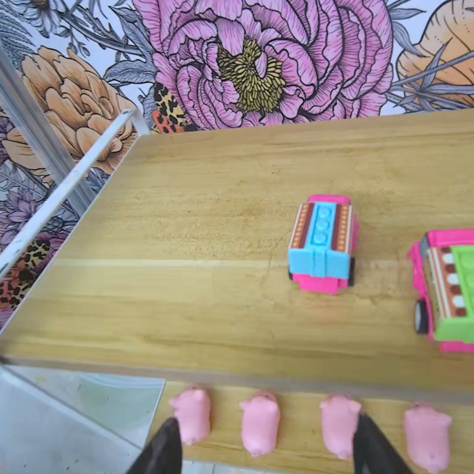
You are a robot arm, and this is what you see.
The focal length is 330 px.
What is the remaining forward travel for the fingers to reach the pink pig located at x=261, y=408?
about 4.8in
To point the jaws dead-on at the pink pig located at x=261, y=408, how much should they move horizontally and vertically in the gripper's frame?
left: 0.1in; down: 5.6in
